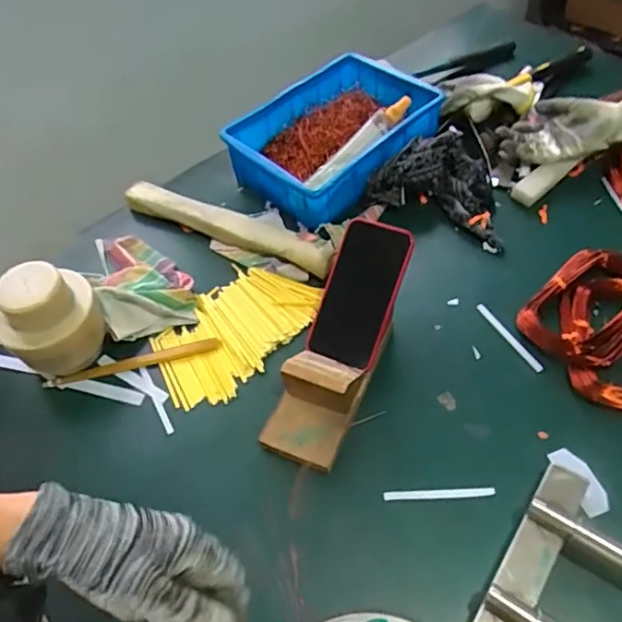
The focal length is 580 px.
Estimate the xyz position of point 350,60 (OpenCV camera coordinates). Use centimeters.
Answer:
(6.3, -40.3, 93.0)

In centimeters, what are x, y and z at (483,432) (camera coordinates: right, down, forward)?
(18.4, 13.0, 62.0)

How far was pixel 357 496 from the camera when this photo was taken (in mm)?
586

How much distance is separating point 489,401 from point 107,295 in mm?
460

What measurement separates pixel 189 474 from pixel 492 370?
0.359 m

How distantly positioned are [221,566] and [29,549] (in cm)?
11.1

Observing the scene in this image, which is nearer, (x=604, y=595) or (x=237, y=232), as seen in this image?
(x=604, y=595)

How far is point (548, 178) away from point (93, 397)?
666 millimetres

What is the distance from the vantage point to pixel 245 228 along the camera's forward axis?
2.530 ft

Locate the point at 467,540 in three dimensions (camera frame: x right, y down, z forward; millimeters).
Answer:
(147, 216, 545)

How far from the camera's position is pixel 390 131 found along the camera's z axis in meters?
0.805

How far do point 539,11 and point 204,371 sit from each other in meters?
1.676

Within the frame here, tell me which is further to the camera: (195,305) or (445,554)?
(195,305)

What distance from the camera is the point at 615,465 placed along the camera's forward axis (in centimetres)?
58.4

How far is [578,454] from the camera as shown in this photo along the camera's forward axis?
1.951 ft

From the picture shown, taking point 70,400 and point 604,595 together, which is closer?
point 604,595

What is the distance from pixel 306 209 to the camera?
77.6 cm

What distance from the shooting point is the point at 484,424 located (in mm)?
625

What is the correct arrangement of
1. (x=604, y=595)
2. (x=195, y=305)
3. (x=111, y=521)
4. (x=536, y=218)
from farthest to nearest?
1. (x=536, y=218)
2. (x=195, y=305)
3. (x=604, y=595)
4. (x=111, y=521)

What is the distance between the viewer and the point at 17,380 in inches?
27.05

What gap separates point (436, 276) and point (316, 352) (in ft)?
0.684

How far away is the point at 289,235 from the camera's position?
756 millimetres

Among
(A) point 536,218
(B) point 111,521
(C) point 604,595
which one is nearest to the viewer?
(B) point 111,521
